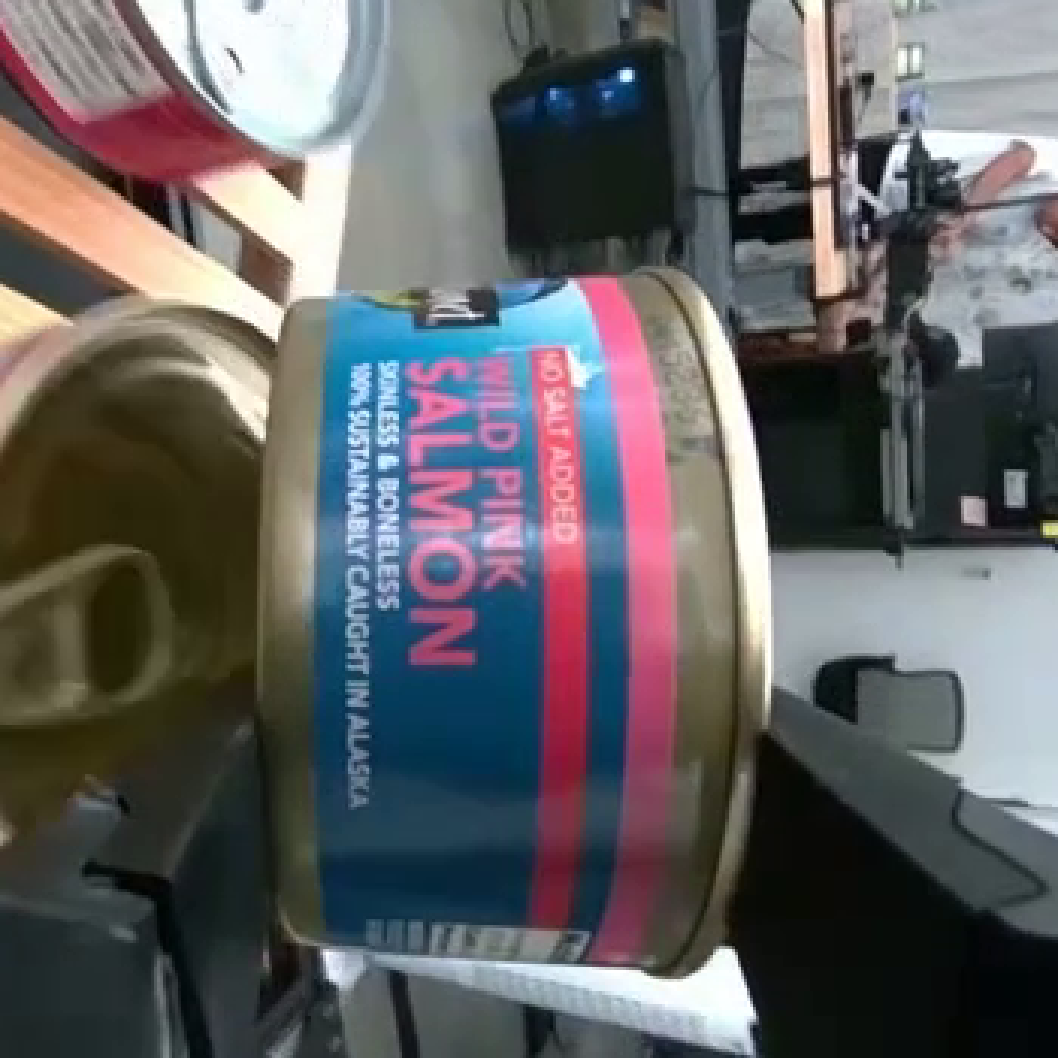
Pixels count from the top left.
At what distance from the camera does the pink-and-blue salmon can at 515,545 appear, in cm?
~8.7 cm
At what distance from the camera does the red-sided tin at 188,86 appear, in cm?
~15.0 cm
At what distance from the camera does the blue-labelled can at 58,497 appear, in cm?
~11.5 cm
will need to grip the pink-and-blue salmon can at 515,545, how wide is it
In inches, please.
~1.7 in
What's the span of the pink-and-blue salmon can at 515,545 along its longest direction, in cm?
~6.9 cm
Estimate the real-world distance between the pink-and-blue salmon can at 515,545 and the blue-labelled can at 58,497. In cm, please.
~5.7 cm
